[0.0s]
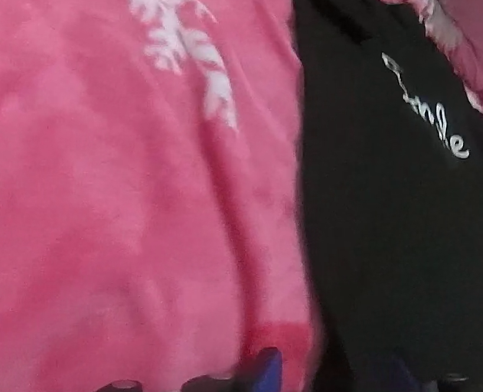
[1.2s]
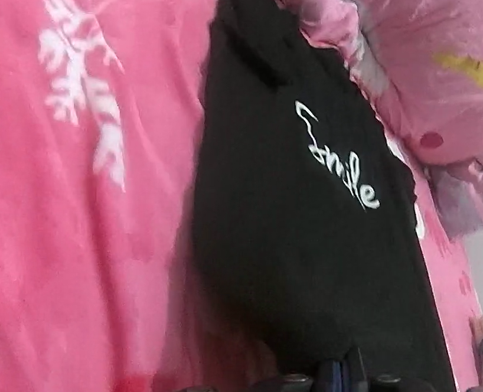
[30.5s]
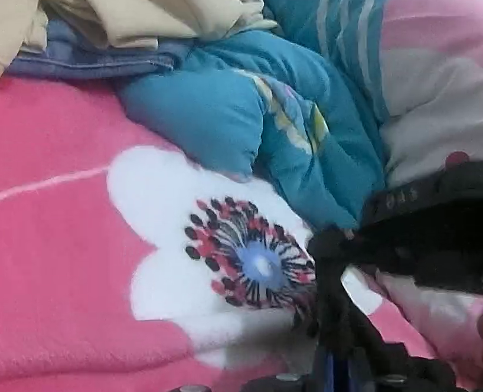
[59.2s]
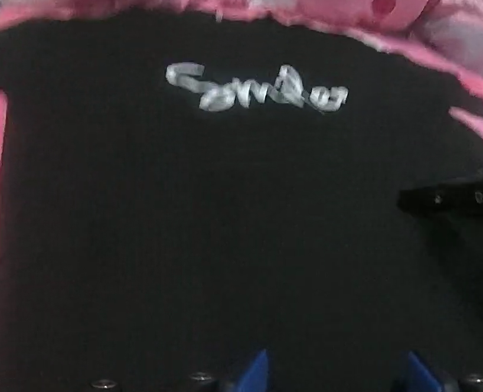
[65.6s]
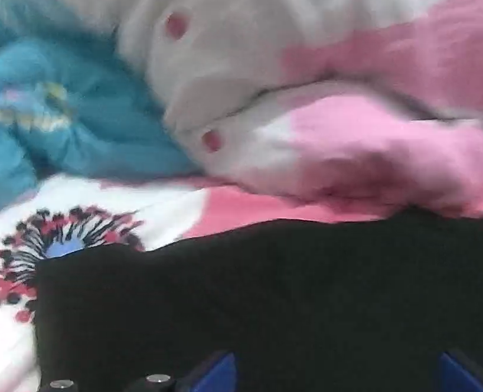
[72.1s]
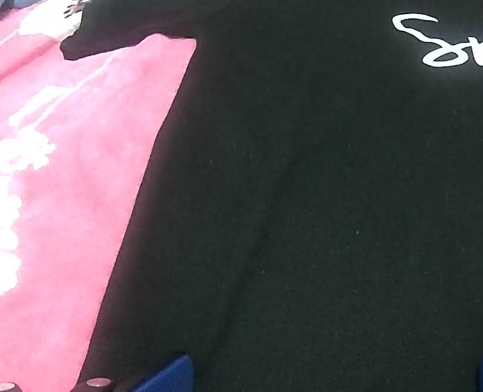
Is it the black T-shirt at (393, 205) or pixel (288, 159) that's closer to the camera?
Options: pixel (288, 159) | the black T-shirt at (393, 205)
the black T-shirt at (393, 205)
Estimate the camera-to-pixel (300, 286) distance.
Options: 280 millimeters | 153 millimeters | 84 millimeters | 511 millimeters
153 millimeters
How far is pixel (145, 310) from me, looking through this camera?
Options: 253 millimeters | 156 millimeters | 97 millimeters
156 millimeters
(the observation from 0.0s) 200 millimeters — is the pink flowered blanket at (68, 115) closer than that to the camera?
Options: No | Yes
Yes
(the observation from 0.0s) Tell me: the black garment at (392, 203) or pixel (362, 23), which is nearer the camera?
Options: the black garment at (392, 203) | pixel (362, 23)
the black garment at (392, 203)
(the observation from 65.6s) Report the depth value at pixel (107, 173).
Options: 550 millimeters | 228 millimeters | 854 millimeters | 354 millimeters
354 millimeters
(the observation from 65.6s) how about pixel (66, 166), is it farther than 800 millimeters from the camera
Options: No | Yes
No
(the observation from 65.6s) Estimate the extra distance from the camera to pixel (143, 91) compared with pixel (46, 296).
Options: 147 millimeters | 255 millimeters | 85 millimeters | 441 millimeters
147 millimeters
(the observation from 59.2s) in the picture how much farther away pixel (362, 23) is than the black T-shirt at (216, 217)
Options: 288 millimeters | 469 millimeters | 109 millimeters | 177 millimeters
469 millimeters
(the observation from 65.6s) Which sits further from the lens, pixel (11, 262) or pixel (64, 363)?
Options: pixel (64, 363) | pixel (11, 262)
pixel (11, 262)
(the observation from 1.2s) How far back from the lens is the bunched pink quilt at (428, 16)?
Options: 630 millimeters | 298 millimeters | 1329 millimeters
630 millimeters
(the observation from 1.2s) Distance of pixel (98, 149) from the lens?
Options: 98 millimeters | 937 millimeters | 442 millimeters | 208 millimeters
208 millimeters
